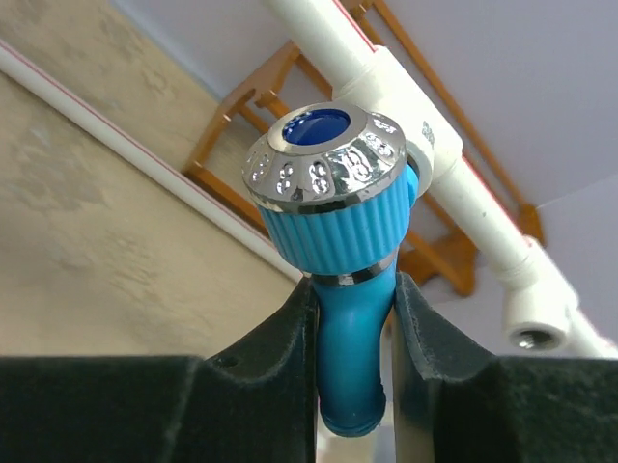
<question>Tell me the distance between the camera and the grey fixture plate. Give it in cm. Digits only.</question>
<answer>Not in this picture</answer>
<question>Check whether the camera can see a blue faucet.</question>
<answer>Yes</answer>
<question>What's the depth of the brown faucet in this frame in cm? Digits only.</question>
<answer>Brown faucet not visible</answer>
